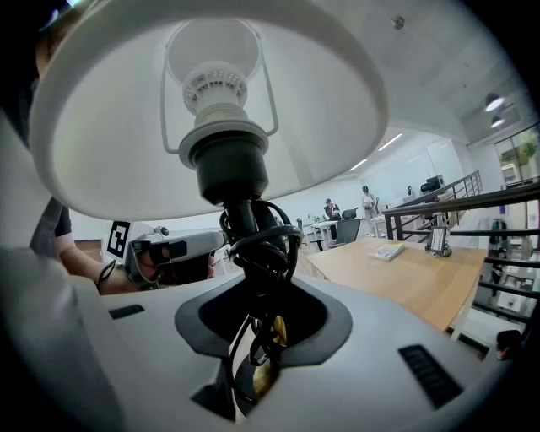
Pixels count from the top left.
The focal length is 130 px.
Looking at this photo, what's the depth of the black stem seen at [245, 220]? Tell me briefly.
=> Looks like 8.2 cm.
Is the surface at [380, 159] at less than 300 cm from the camera?
=> no
what is distance between the surface at [316, 260] and the black stem seen at [245, 220]
Tell me briefly.
=> roughly 120.8 cm
how much deeper in the frame is the surface at [370, 246] than the surface at [261, 224]
Tell me briefly.
=> 89.1 cm behind.
Find the distance between the surface at [163, 251] and the surface at [200, 132]. Tell me briefly.
=> About 15.2 cm.
So is the surface at [200, 132] further from the camera than 14 cm, would you say?
=> no
